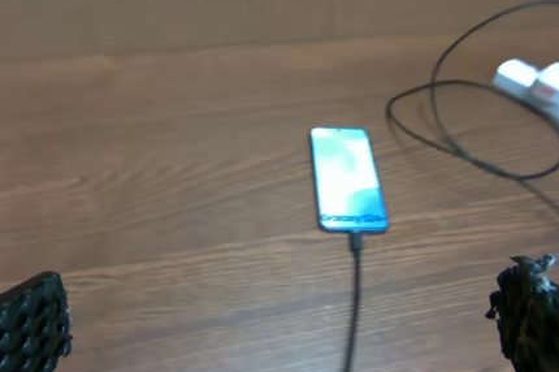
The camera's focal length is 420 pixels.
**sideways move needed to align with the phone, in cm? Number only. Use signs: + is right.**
8.7

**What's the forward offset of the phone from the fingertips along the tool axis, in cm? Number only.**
35.4

